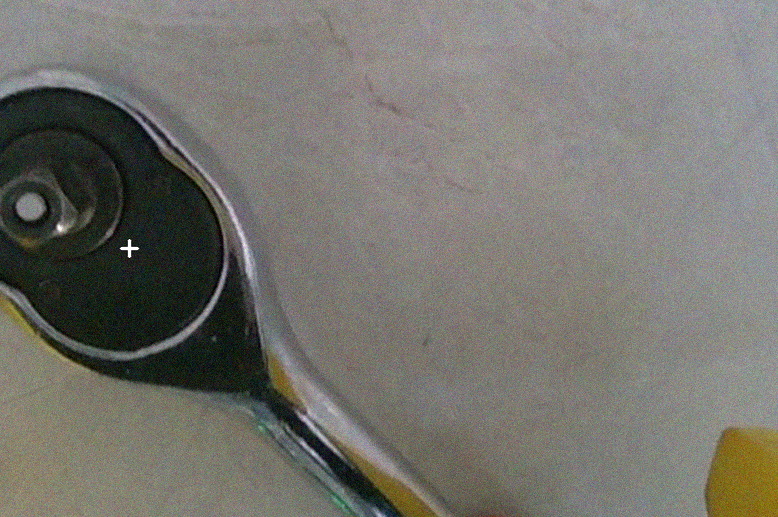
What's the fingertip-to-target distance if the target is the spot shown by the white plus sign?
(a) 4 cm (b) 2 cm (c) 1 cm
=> (a)
